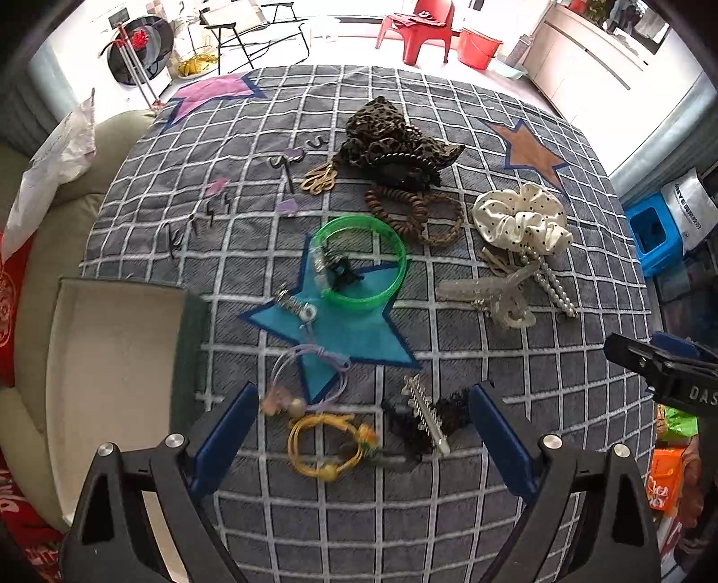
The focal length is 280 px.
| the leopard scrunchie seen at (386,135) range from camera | 22 centimetres |
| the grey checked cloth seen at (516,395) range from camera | 20 centimetres |
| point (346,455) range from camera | 18 centimetres |
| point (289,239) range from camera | 22 centimetres |
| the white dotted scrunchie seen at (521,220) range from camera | 20 centimetres |
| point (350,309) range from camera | 21 centimetres |
